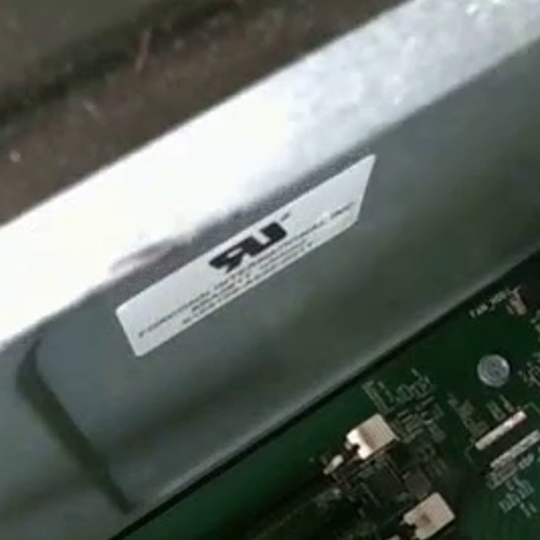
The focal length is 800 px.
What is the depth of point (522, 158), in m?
0.121
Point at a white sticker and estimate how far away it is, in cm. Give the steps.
Location: (286, 235)
Endpoints: (127, 333), (366, 185)
Span in pixels = √((366 − 127)² + (333 − 185)²) = 281 px
True span ≈ 3.1 cm
Depth = focal length × true span / span in pixels = 800 × 3.1 / 281 = 8.8 cm
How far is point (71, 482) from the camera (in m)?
0.123
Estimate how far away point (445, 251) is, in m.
0.142
